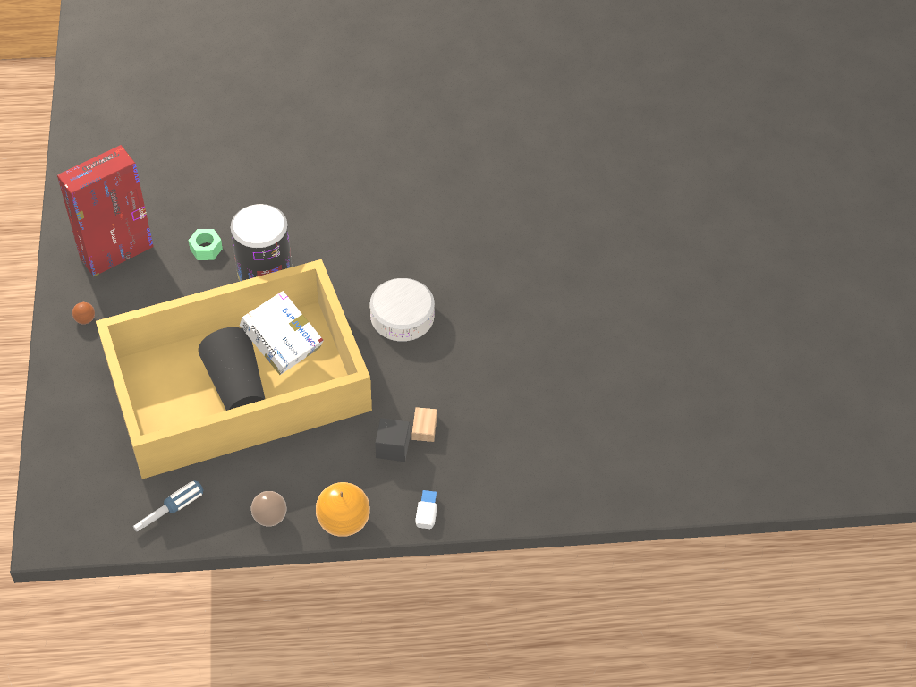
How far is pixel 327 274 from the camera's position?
2161 mm

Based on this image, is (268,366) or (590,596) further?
(590,596)

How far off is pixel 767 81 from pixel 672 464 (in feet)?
2.313

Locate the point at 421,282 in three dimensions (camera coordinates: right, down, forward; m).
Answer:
(-0.049, -0.083, 2.156)

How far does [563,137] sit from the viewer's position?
2318 mm

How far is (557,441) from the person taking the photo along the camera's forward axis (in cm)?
201.0

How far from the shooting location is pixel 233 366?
1987 mm

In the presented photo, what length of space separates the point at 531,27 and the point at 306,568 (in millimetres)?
973

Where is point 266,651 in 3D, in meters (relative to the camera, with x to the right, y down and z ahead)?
(-0.314, 0.504, 2.596)

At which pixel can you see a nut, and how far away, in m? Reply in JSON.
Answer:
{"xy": [204, 238], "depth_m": 2.182}

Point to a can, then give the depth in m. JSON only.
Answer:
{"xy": [260, 241], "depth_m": 2.051}

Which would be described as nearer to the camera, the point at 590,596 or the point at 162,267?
the point at 162,267

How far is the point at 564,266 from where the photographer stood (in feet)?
7.141

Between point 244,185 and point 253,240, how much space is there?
22.3cm

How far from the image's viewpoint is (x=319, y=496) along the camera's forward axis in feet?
6.249

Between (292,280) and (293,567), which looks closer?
(292,280)

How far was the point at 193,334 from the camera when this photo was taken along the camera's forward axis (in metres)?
2.086

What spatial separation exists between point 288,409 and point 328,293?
0.174 m

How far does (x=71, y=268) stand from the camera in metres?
2.158
